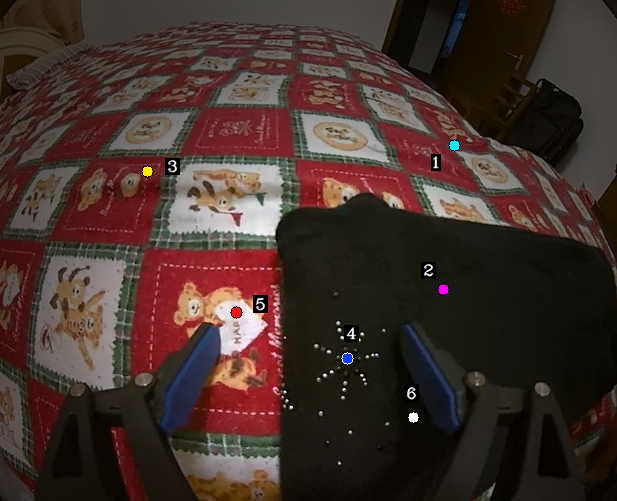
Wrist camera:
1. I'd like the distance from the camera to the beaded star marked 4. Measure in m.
0.106 metres
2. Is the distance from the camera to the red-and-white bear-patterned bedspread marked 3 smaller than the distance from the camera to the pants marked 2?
no
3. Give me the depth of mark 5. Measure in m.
0.124 metres
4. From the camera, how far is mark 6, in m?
0.090 metres
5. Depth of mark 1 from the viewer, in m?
0.280 metres
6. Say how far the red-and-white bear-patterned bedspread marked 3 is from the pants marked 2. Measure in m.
0.217 metres
